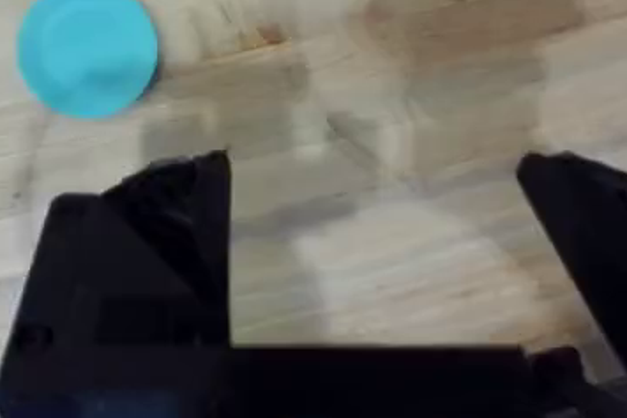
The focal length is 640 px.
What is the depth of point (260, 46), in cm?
55.3
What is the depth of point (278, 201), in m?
0.554
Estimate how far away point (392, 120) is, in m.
0.560
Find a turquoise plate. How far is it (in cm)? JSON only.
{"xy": [89, 48], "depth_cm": 53.8}
